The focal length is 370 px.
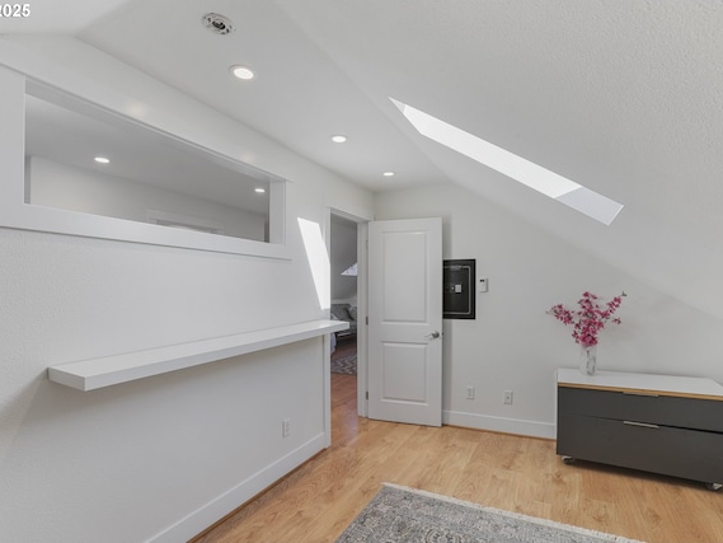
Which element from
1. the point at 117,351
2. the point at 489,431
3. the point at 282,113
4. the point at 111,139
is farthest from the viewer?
the point at 489,431

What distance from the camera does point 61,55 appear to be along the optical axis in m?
1.52

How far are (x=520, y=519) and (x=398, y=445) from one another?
3.98ft

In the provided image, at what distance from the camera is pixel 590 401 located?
2.58m

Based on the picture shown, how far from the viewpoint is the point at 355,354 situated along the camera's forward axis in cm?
726

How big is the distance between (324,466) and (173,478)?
3.87 feet

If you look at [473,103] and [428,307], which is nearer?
[473,103]

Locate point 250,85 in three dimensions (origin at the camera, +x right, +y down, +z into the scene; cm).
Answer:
(-55, -94, 189)

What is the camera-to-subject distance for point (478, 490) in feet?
7.93

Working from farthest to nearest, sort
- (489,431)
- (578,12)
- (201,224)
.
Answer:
(201,224) > (489,431) > (578,12)

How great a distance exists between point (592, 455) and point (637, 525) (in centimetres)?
59

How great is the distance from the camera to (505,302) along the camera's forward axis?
3.38 m

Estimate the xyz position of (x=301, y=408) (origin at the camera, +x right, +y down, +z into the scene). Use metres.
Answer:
(-0.45, 1.06, 2.86)

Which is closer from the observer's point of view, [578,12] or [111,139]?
[578,12]

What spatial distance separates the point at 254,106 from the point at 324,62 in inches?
25.1

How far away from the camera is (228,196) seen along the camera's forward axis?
4787mm

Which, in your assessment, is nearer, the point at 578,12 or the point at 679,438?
the point at 578,12

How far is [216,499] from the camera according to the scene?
215 cm

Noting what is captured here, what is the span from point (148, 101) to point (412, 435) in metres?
3.16

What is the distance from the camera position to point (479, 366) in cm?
348

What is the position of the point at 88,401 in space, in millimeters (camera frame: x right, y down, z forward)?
(-1150, 547, 1613)

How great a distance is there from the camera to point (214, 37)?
1.51 metres

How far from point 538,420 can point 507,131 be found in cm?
290
